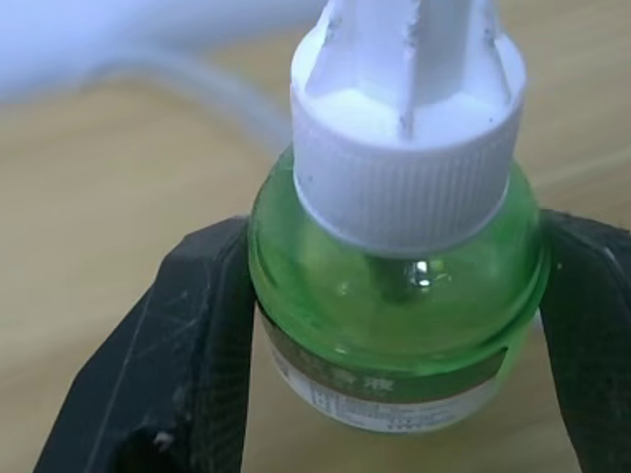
Q1. What's the camera's distance to the small green liquid bottle at [397, 315]? Round it.
A1. 3 inches

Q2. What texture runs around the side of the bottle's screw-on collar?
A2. Fine vertical ridges

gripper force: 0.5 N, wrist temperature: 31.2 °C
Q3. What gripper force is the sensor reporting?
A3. 0.5 N

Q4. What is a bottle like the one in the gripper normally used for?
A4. It is normally used to store and dispense a liquid.

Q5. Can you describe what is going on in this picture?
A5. A green, see-through bottle with a white top is held between two dark gripper fingers. Below it is a light wood-coloured surface, and a blurry pale object is in the background at the upper left.

Q6. Looking at this photo, what's the depth of pixel [463, 386]? Round it.
A6. 3 inches

Q7. quick q: pixel [353, 238] under 1 inch from the cam? (yes/no)
A7. no

Q8. Depth reading at pixel [244, 262]? Round it.
A8. 3 inches

